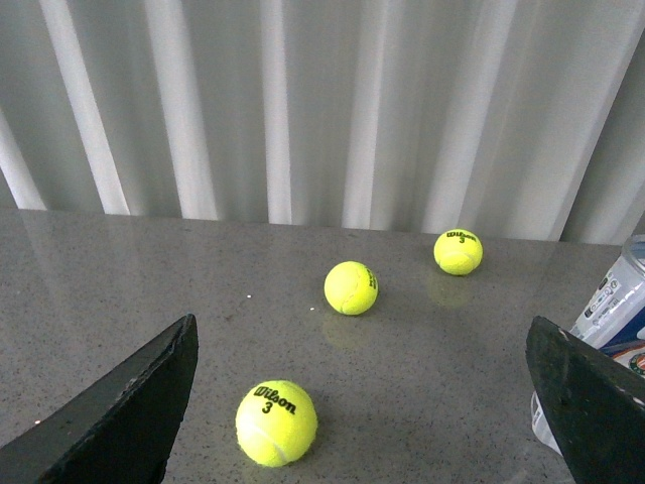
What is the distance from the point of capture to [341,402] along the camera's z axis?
40.1cm

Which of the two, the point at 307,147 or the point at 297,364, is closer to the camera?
the point at 297,364

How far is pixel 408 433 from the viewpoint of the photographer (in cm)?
37.6

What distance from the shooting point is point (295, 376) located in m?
0.43

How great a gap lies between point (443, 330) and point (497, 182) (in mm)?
300

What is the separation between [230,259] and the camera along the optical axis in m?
0.61

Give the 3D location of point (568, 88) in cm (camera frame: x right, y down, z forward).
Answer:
(35.7, -23.1, 57.7)

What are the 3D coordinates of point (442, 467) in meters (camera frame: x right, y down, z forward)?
(0.106, 0.192, 0.350)

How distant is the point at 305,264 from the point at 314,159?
0.572 feet

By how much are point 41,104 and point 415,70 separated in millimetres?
584

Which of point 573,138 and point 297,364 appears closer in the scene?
point 297,364

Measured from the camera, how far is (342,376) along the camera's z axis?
430 mm

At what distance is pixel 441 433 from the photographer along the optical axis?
378 mm

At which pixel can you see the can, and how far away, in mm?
(617, 308), 283 mm

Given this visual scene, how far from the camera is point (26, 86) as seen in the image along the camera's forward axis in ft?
2.02

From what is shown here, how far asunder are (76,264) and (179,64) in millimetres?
323

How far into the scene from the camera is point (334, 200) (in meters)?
0.70

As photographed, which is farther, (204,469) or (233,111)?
(233,111)
